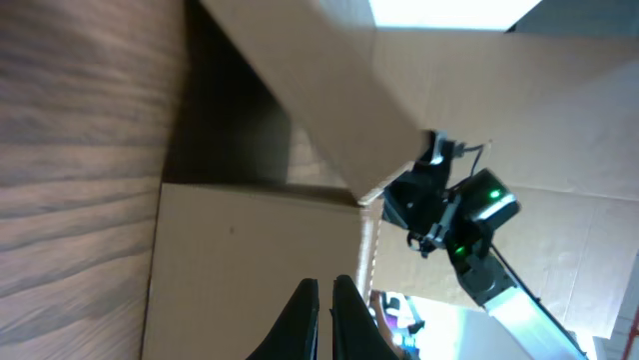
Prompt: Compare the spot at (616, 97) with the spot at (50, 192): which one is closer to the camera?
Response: spot at (50, 192)

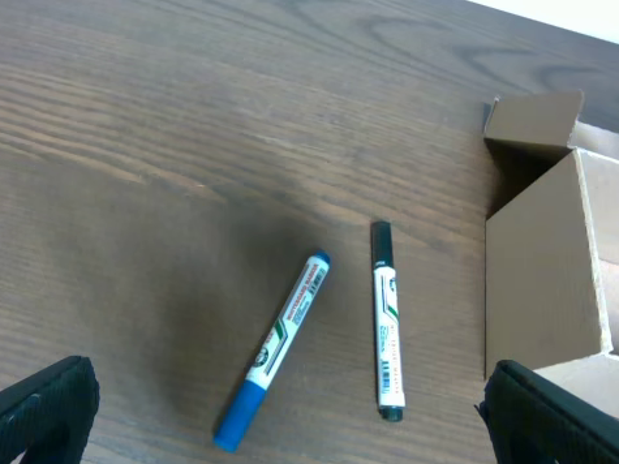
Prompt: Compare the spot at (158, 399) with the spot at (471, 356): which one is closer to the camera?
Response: spot at (158, 399)

